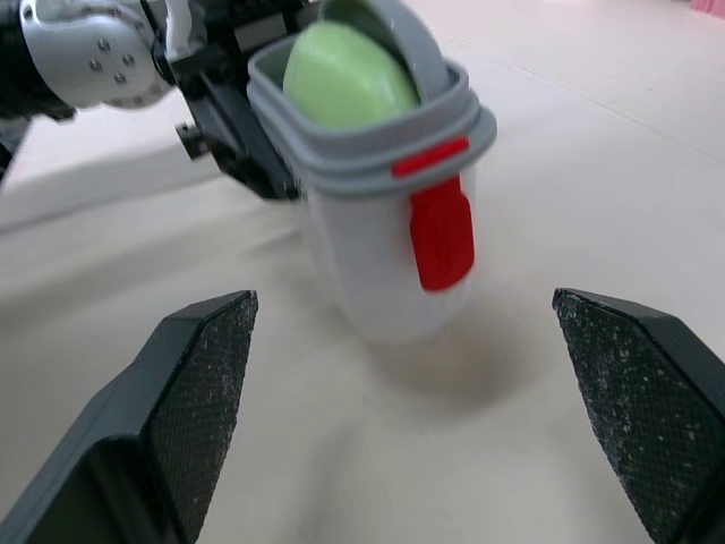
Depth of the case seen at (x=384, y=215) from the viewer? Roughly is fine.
115 mm.
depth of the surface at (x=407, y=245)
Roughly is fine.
123 mm.
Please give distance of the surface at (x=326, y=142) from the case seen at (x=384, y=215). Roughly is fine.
23 mm.
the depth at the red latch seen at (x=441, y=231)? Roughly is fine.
117 mm.
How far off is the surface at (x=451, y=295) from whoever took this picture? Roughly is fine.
144 mm.
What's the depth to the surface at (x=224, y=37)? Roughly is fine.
170 mm.
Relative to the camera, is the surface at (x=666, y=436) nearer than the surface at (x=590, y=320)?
Yes.
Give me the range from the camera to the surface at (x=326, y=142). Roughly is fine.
107 mm.
